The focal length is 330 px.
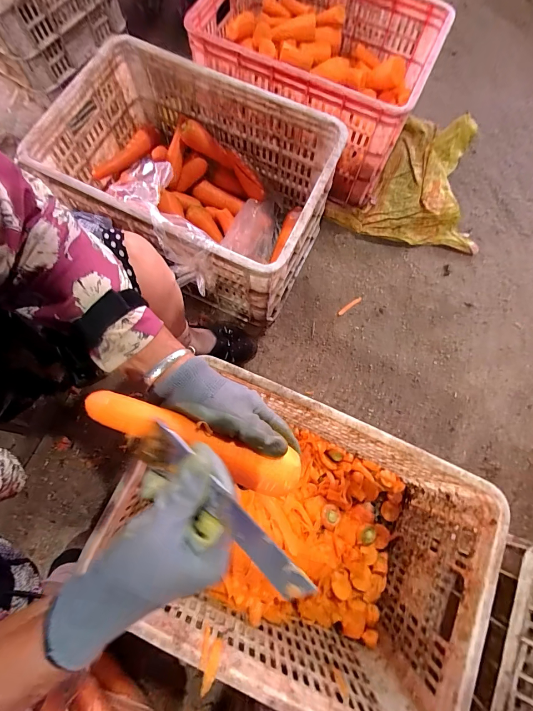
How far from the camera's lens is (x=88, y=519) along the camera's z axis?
2.251ft

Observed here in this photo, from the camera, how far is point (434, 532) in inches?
22.54

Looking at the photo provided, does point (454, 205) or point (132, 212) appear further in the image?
point (454, 205)

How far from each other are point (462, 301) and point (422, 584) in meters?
0.637

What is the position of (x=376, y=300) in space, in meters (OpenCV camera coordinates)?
(0.279, -0.139, 0.836)

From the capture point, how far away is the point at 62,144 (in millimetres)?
631

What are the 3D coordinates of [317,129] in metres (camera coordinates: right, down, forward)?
(0.097, -0.431, 0.625)

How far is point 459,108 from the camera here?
96.4 centimetres

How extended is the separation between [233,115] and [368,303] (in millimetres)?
516

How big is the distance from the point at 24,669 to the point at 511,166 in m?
1.353

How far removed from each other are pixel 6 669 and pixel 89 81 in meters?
0.851

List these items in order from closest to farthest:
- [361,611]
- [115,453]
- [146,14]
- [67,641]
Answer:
[67,641] → [361,611] → [115,453] → [146,14]

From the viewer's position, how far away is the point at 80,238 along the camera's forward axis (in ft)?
0.958

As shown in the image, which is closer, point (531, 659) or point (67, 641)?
point (67, 641)

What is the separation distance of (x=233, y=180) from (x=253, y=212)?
0.120m

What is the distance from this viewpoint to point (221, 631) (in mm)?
465

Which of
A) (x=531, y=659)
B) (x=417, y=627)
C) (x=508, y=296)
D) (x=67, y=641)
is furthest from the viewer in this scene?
(x=508, y=296)

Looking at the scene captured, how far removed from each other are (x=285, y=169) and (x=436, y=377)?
60.6 centimetres

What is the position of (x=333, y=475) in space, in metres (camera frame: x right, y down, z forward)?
(0.140, 0.249, 0.681)

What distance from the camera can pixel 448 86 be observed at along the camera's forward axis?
1.014 metres

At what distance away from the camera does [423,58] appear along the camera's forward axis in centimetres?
79.6

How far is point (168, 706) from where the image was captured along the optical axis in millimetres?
608

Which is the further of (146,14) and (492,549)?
(146,14)
